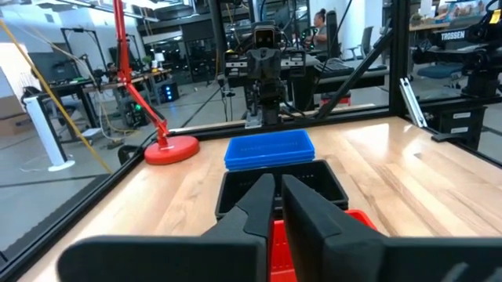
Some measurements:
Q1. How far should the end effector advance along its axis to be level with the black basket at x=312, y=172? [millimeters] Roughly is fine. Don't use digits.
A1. Two hundred fifty-one millimetres

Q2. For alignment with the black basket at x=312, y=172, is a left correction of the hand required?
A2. Nope

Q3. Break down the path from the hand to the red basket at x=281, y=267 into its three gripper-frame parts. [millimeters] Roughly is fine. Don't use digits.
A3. Right: nineteen millimetres, down: one hundred fifty-five millimetres, forward: one hundred six millimetres

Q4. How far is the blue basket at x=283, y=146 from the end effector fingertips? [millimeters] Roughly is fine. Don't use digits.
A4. Four hundred seventeen millimetres

